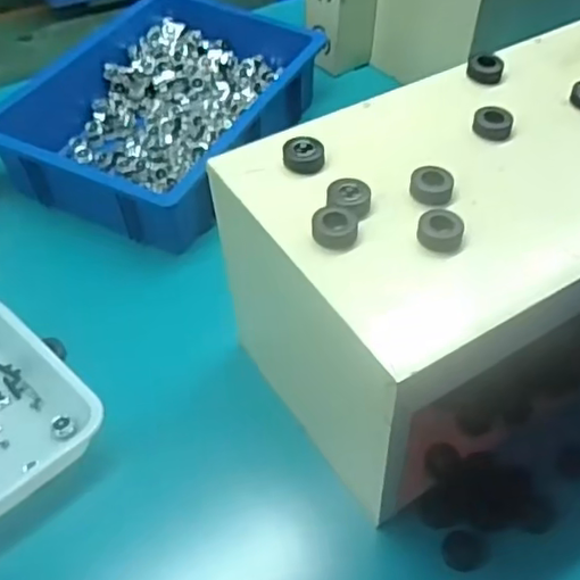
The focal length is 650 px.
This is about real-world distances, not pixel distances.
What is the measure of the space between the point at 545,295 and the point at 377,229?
0.499 feet

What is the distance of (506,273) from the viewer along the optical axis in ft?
1.74

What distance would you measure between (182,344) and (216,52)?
2.077 ft

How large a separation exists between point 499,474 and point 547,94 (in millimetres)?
416

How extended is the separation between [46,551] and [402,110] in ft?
1.98

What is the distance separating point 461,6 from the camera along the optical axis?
110.7cm

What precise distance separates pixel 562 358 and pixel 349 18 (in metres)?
0.78

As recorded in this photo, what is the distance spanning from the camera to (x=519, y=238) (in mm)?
553

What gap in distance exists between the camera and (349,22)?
1.24 m

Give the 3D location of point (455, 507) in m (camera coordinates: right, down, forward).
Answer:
(0.181, 0.239, 0.680)

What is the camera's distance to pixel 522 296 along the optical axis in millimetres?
512

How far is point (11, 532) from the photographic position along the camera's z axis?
719 mm

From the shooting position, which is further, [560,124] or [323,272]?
[560,124]

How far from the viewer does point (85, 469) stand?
0.77 metres

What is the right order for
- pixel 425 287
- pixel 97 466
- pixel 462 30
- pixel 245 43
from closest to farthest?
pixel 425 287, pixel 97 466, pixel 462 30, pixel 245 43

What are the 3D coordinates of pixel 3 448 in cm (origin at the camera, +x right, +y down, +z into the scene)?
(-31.2, 17.8, 75.0)

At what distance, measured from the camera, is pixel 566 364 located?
0.74m

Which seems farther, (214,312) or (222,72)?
(222,72)

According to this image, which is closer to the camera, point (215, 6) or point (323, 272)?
point (323, 272)

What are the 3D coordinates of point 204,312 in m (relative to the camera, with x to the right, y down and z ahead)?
(-0.107, 0.032, 0.860)

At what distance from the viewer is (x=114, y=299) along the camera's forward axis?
0.89 meters

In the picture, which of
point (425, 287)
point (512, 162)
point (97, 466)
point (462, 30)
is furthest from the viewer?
point (462, 30)

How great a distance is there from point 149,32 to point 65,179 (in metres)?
0.41
